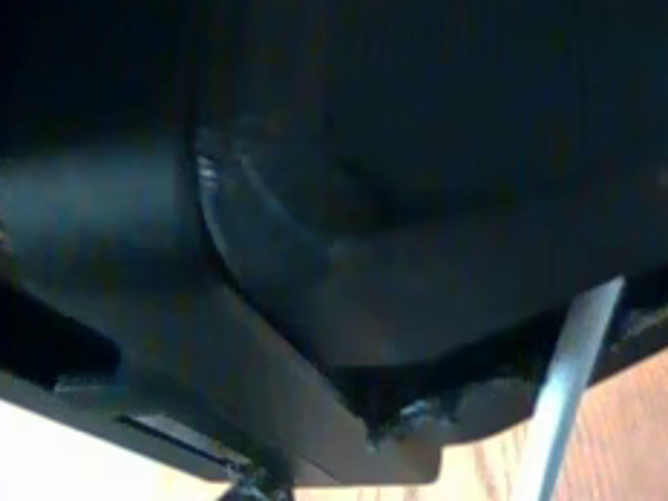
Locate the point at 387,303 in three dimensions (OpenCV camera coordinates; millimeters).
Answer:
(3, 2, 43)

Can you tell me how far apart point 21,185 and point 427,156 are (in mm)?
15

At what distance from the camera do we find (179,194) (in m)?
0.037

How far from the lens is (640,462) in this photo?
0.461 meters

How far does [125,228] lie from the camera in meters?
0.037

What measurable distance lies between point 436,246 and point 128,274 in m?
0.012

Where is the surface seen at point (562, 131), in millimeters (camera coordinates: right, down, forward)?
(10, -5, 39)

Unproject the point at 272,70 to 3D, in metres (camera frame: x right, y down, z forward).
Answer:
(-0.002, -0.007, 0.037)

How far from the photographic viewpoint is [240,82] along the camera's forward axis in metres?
0.037

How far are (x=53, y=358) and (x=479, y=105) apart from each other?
3.6 cm

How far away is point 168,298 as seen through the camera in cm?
3.9

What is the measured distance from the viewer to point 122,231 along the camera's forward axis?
0.122ft

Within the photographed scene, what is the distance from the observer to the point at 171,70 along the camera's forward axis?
38mm

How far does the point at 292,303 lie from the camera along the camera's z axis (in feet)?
0.133

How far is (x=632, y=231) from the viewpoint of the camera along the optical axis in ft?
0.147
